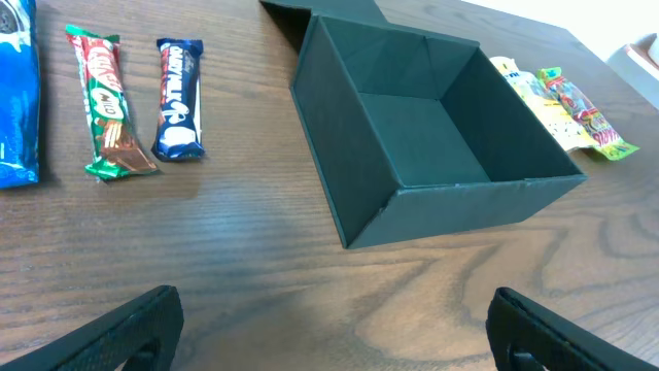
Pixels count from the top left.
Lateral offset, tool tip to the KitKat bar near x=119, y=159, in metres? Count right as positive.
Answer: -0.131
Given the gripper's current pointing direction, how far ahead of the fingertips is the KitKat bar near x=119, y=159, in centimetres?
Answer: 12.1
